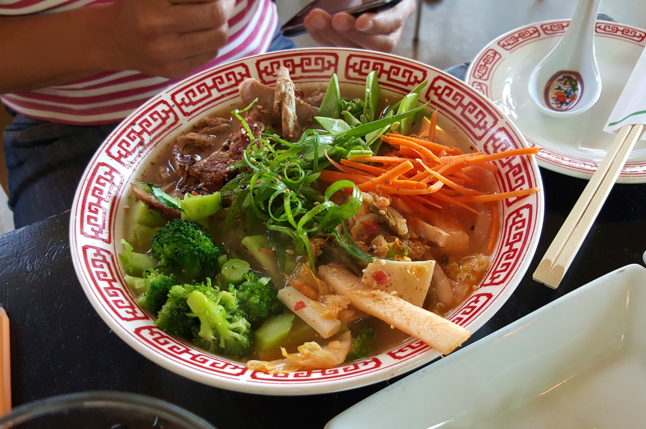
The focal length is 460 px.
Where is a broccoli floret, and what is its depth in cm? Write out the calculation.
Location: (186, 248)
Edge pixels: (154, 236), (217, 260)
Size in the image = sqrt((217 - 154)^2 + (260 - 236)^2) = 67 px
Physical size: about 2.9 cm
Distance from the camera = focal length * physical size / size in the image = 460 * 2.9 / 67 = 19.9 cm
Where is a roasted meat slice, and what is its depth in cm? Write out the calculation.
Location: (218, 159)
Edge pixels: (184, 179), (264, 124)
Size in the image = sqrt((264 - 184)^2 + (179 - 124)^2) = 97 px
Physical size: about 5.3 cm
Distance from the camera = focal length * physical size / size in the image = 460 * 5.3 / 97 = 25.1 cm
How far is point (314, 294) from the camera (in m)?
0.202
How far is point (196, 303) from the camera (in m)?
0.178
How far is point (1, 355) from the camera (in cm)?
19.5
